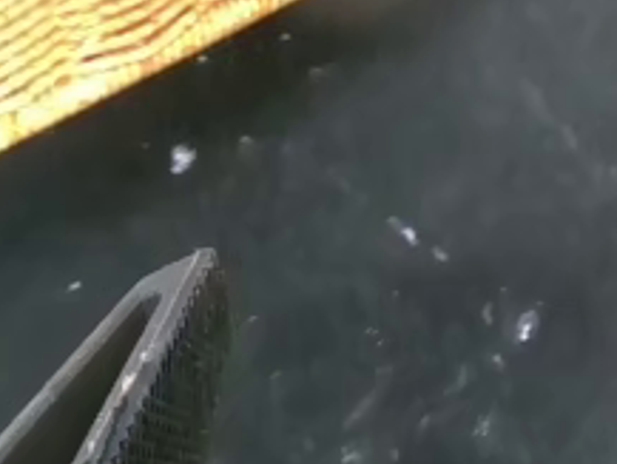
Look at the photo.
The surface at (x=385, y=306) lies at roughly 0.213 meters from the camera.
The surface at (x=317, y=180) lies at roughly 0.225 meters from the camera.
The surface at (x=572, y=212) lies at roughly 0.224 meters from the camera.
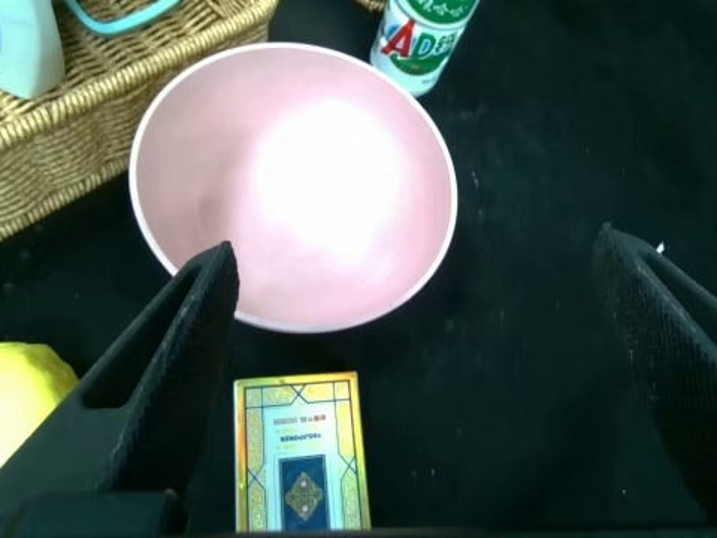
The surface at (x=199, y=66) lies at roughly 0.229 meters from the camera.
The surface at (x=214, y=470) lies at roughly 0.232 meters from the camera.
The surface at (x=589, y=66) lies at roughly 0.396 meters from the camera.
